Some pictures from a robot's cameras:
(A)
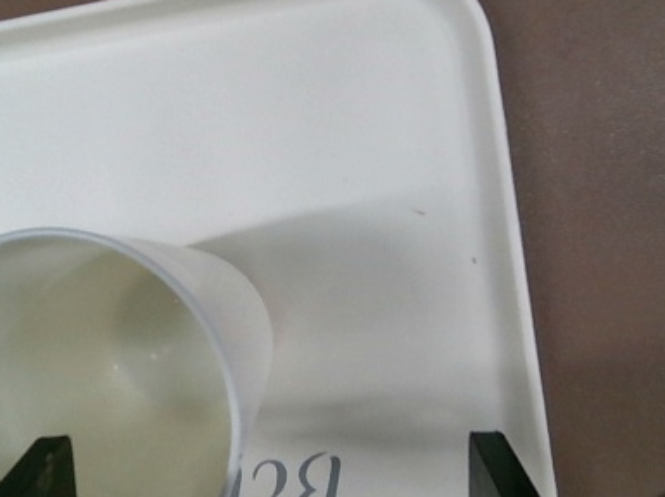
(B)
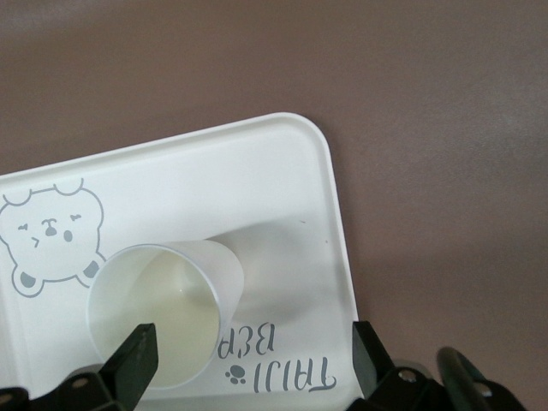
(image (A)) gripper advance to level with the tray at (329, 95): 5 centimetres.
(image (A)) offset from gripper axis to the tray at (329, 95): Right 2 centimetres and up 9 centimetres.
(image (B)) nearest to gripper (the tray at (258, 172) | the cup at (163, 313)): The cup.
